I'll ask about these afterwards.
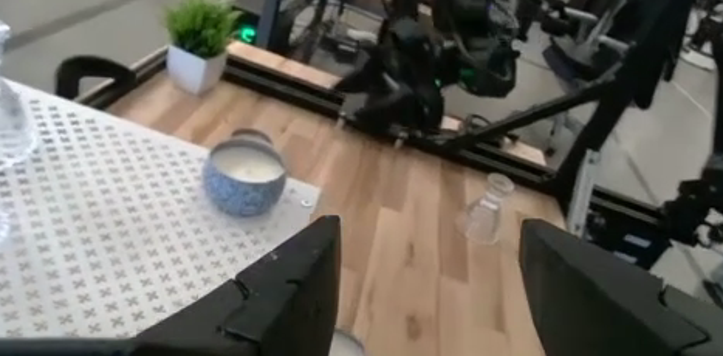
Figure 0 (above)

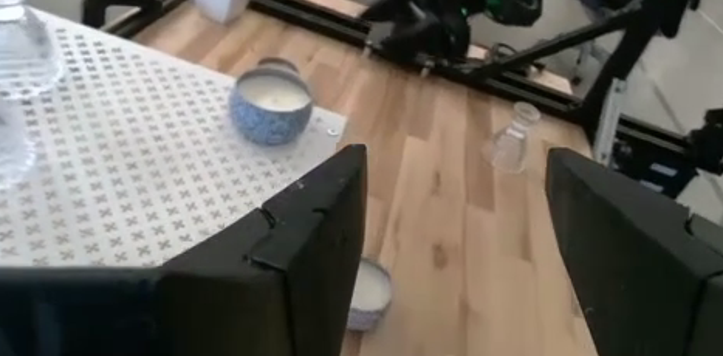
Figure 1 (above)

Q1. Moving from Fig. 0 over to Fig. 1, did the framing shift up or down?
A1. down

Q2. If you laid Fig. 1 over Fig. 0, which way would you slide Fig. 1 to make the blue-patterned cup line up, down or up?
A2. down

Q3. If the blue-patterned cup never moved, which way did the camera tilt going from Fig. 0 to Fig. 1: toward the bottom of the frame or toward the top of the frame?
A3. toward the bottom of the frame

